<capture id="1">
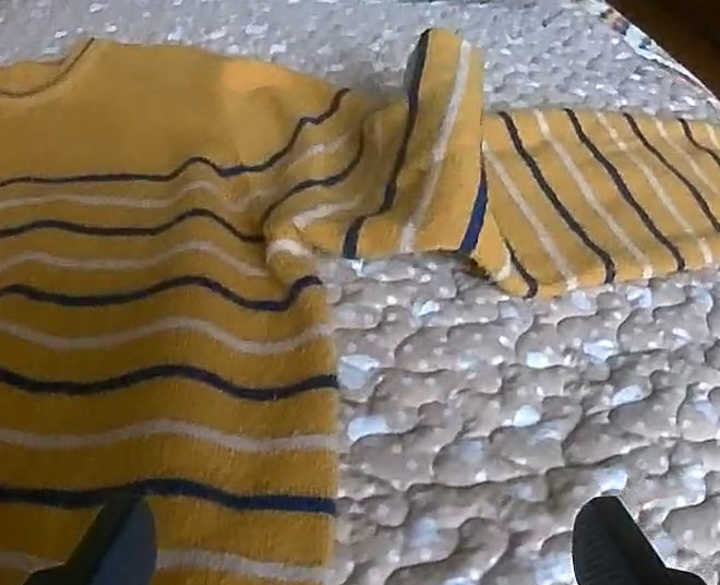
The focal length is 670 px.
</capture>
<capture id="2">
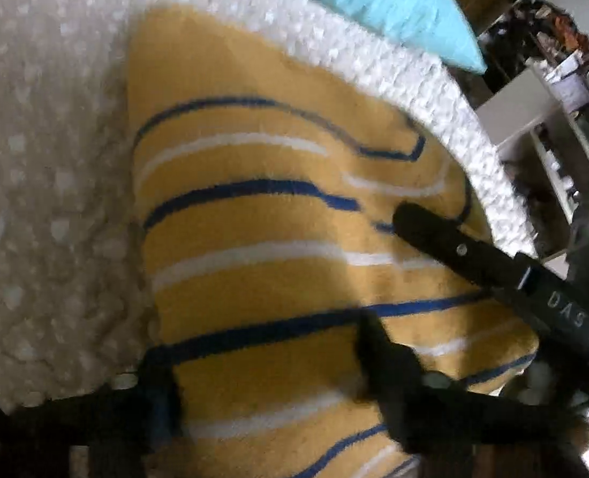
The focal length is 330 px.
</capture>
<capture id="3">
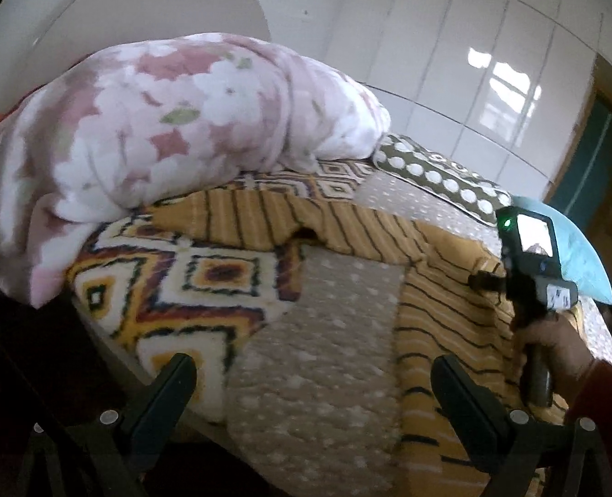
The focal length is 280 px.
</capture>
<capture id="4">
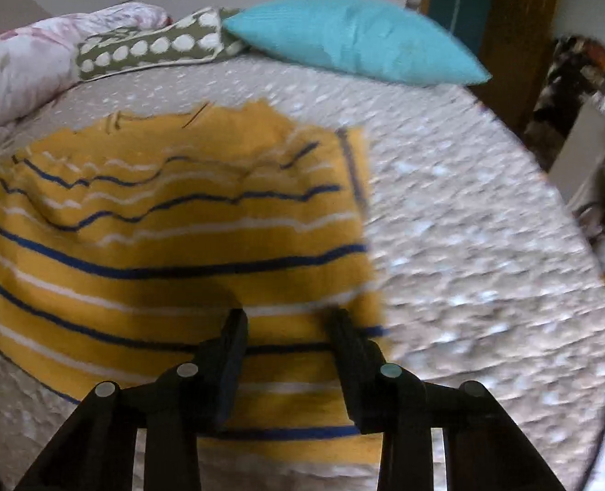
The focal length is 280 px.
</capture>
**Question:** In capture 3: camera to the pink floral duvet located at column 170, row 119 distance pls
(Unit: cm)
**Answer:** Approx. 30.9 cm

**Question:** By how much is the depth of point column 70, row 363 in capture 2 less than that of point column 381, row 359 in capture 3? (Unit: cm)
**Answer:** 13.2 cm

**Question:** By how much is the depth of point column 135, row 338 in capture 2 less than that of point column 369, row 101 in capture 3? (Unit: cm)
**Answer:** 53.0 cm

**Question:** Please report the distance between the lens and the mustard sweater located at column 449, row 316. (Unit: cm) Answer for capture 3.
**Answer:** Approx. 31.3 cm

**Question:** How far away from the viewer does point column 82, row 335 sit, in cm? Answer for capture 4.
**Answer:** Approx. 10.7 cm

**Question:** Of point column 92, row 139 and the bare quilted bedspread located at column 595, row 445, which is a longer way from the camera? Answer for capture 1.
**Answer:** Point column 92, row 139

